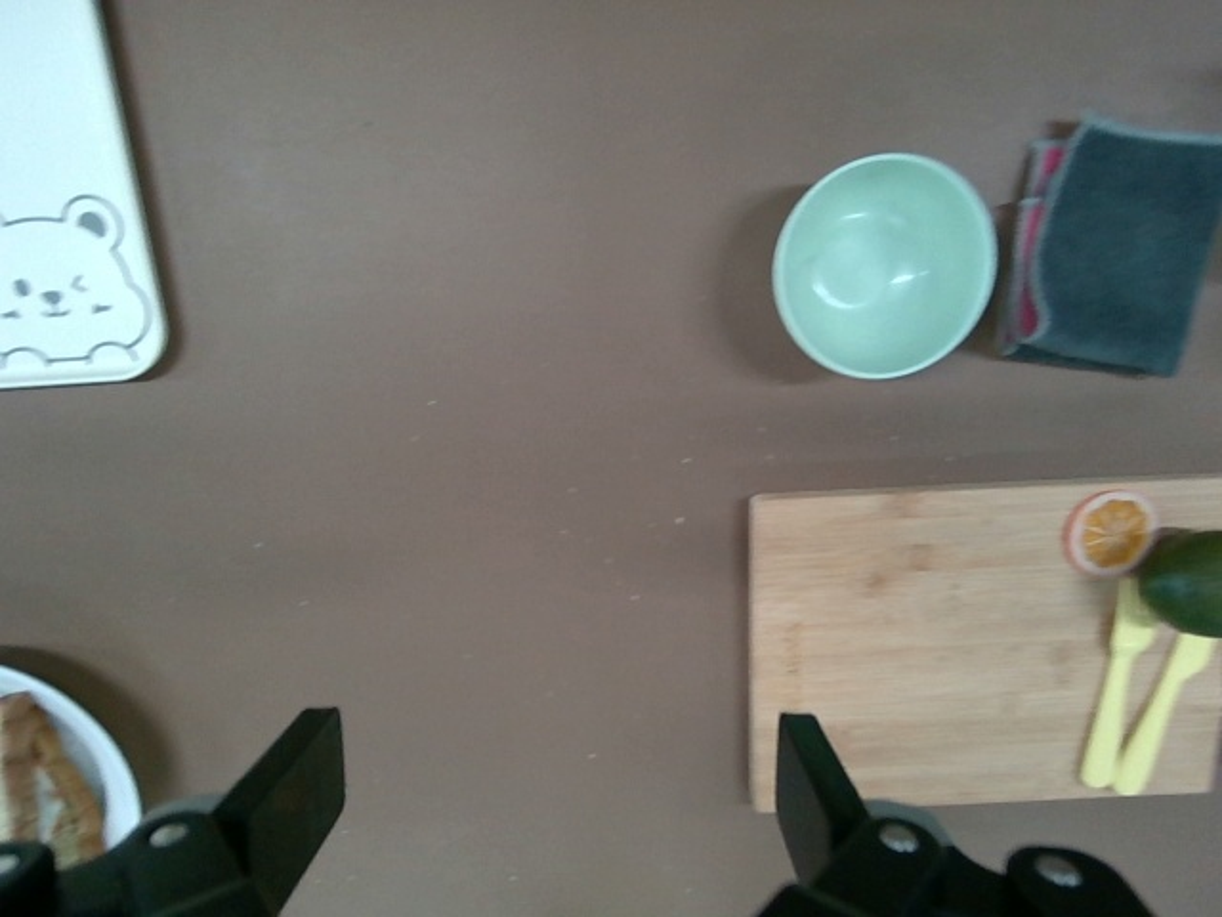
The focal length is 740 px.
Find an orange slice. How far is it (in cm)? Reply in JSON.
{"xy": [1114, 524], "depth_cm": 47.0}
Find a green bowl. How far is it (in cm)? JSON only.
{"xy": [884, 262], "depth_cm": 43.5}
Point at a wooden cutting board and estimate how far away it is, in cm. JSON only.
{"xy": [923, 619], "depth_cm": 49.1}
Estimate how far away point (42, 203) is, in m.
0.444
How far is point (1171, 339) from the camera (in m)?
0.438
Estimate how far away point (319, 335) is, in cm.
46.4
